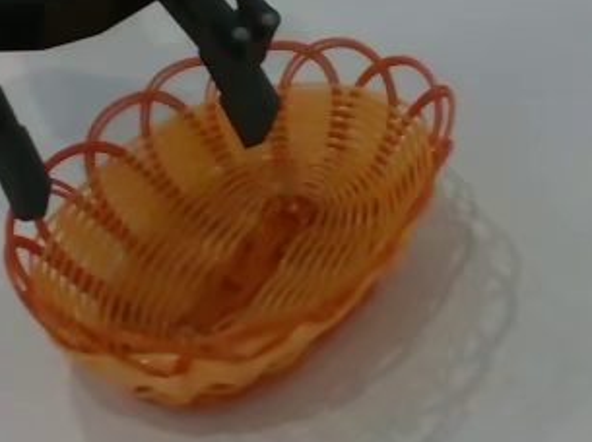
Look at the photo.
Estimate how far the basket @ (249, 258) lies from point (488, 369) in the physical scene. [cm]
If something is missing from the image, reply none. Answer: Approx. 9.3 centimetres.
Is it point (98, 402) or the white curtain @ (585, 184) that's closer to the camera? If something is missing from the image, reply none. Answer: none
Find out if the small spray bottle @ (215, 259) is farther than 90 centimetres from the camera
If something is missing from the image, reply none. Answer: none
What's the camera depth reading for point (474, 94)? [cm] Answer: Approx. 48.7 centimetres.
